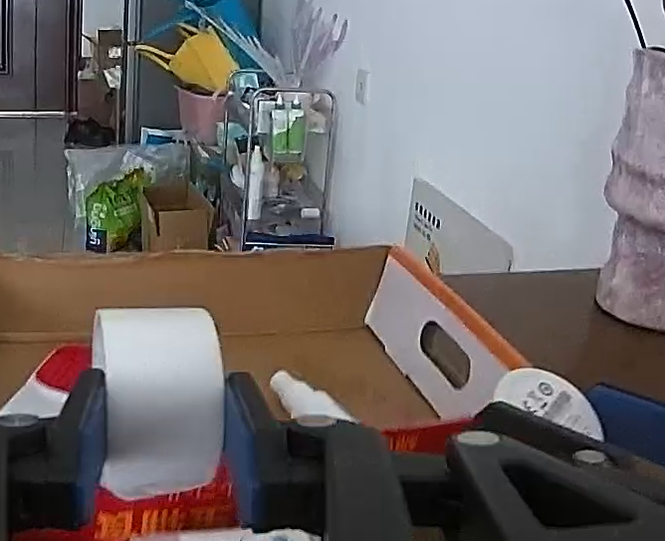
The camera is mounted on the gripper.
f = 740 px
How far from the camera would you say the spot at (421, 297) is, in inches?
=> The camera is 20.9 in from the spot at (421, 297).
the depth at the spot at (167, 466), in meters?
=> Roughly 0.150 m from the viewpoint.
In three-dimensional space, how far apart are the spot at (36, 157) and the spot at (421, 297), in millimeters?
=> Just about 3505 mm.
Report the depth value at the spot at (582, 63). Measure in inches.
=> 43.1 in from the camera.
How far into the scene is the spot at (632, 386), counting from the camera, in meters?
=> Close to 0.558 m.
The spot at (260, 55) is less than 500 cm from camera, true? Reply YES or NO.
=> YES
